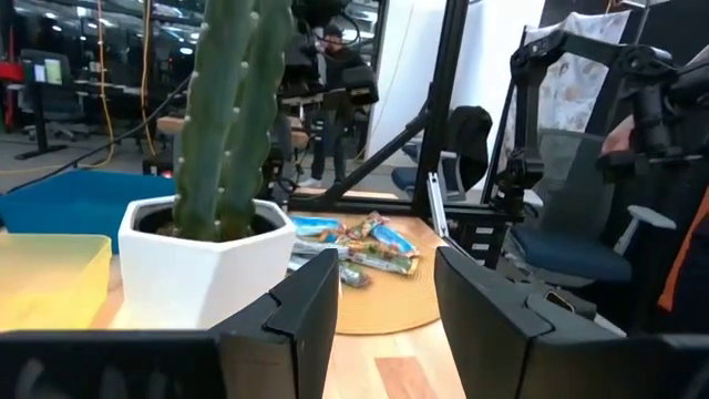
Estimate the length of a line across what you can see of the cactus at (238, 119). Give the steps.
True size ≈ 6.2 cm
Endpoints: (188, 109), (270, 126)
Size in pixels = √((270 − 188)² + (126 − 109)²) = 84 px
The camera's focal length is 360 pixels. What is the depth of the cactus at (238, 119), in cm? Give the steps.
Depth = focal length × true size / size in pixels = 360 × 6.2 / 84 = 26.6 cm
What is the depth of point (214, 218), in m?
0.291
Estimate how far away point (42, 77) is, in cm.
349.7
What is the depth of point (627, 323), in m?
1.904
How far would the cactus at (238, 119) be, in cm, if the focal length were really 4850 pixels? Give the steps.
Depth = focal length × true size / size in pixels = 4850 × 6.2 / 84 = 358.0 cm
